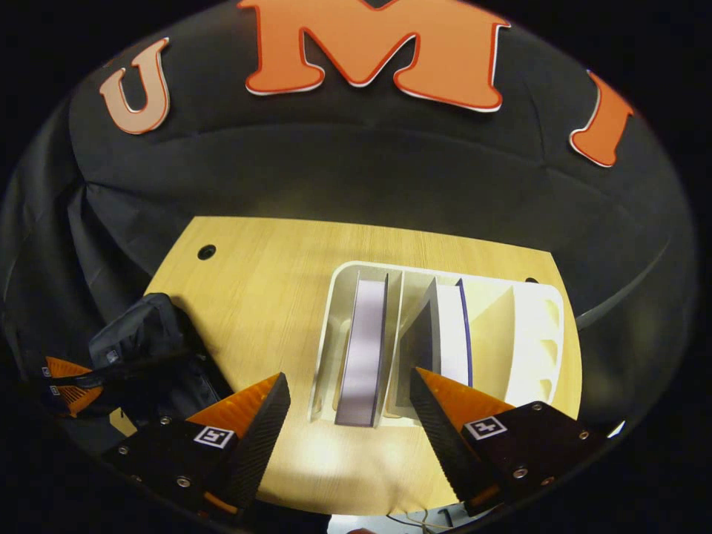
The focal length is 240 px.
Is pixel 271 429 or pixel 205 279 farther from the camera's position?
pixel 205 279

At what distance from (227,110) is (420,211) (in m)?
0.449

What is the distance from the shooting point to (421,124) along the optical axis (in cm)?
29.4

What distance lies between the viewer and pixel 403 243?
0.542 metres

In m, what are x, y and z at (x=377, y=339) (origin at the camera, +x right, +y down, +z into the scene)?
(0.020, 0.071, 0.197)

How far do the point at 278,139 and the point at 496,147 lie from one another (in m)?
0.372

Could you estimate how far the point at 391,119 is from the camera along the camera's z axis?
29.5 cm

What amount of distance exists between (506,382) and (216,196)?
737 mm

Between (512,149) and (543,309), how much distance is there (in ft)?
0.957

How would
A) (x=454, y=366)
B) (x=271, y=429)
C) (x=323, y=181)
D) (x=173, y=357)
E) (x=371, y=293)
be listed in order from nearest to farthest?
(x=271, y=429) < (x=454, y=366) < (x=371, y=293) < (x=173, y=357) < (x=323, y=181)

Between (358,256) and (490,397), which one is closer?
(490,397)

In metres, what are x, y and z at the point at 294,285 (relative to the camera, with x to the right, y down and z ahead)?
(-0.126, 0.042, 0.478)

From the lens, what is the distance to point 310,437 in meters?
0.287

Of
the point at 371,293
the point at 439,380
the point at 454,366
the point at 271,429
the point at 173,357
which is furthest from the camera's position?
the point at 173,357

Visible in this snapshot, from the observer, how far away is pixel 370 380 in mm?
172

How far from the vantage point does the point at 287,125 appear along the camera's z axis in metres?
0.322

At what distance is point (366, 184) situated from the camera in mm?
444

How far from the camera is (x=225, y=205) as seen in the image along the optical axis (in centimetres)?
55.4

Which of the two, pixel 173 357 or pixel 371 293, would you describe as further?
pixel 173 357

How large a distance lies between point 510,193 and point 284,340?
54.0 cm

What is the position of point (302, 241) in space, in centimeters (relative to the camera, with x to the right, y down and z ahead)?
(-12.5, -6.9, 55.2)

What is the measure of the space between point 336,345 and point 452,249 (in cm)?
36.1

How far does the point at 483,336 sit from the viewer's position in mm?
333
